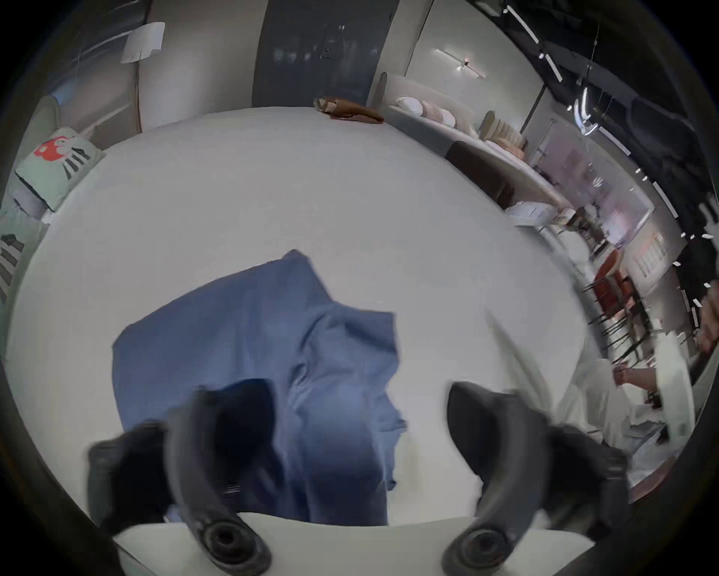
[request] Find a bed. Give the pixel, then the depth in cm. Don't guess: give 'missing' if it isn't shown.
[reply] (x=272, y=188), 30.4 centimetres
